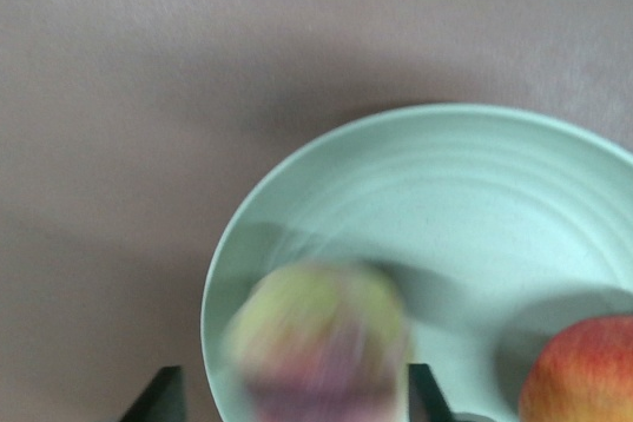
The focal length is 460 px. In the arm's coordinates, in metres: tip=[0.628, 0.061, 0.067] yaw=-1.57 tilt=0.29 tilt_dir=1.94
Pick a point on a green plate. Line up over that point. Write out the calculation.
Green plate: pixel (515, 225)
Going straight down, the gripper lands at: (295, 381)
Error right in the image ≈ 0.078 m
Error up in the image ≈ 0.046 m
Image right, in the arm's axes = (cos(yaw), sin(yaw)) = (cos(-1.57), sin(-1.57)) = (0.001, -1.000)
Image up, in the arm's axes = (-sin(yaw), cos(yaw)) = (1.000, 0.001)
Move = error right · image right + error up · image up = 0.078 · (0.001, -1.000) + 0.046 · (1.000, 0.001) = (0.046, -0.078) m
New position = tip + move = (0.628, 0.061) + (0.046, -0.078) = (0.674, -0.017) m
Length of the move = √(0.046² + (-0.078)²) = 0.091 m
Lined up to begin with (within 0.02 m)? 0.091 ≥ 0.02, so no
